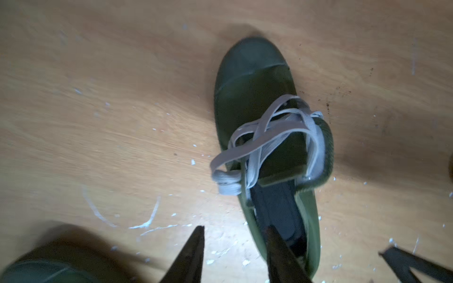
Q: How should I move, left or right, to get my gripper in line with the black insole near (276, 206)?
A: right
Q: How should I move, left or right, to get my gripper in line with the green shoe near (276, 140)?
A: right
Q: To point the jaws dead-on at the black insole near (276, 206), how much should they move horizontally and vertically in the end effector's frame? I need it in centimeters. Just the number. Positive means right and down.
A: (4.8, 4.4)
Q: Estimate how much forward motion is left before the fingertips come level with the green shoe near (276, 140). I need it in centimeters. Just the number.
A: 5.9
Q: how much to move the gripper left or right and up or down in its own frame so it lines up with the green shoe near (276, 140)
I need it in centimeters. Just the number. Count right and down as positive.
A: (3.9, -2.8)
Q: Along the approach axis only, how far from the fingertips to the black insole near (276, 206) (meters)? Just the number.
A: 0.059
